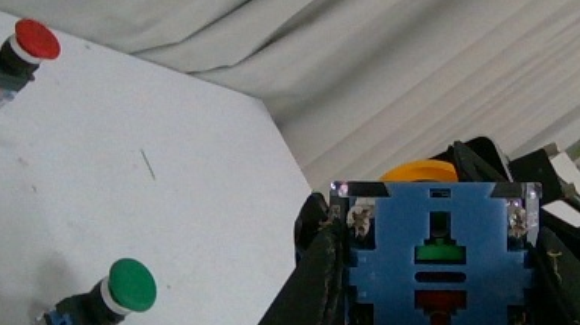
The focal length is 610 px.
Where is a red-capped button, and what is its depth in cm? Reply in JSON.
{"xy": [34, 37], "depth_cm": 46.2}
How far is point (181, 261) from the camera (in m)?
0.57
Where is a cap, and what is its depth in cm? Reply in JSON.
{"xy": [132, 284], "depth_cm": 38.7}
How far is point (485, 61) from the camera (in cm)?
112.2
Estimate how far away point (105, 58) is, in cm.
67.3
